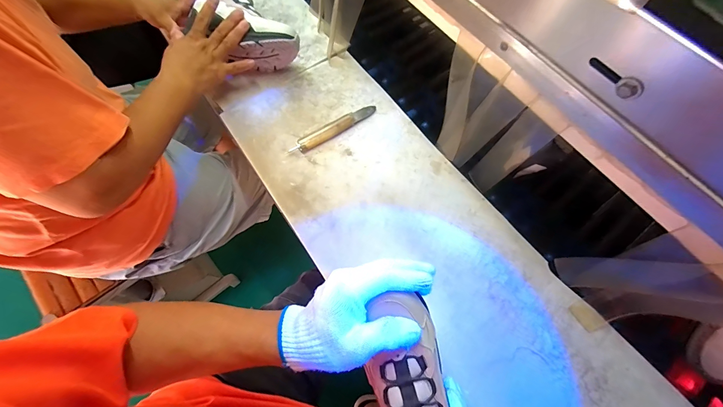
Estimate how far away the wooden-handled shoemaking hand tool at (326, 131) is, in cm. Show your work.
Edge pixels: (289, 152), (375, 106)
True size across the view ≈ 18.0 cm
Size in the image = sqrt((375 - 289)^2 + (152 - 106)^2) = 98 px
Focal length ≈ 310 px
Distance = focal length * true size / size in the image = 310 * 18.0 / 98 = 56.9 cm
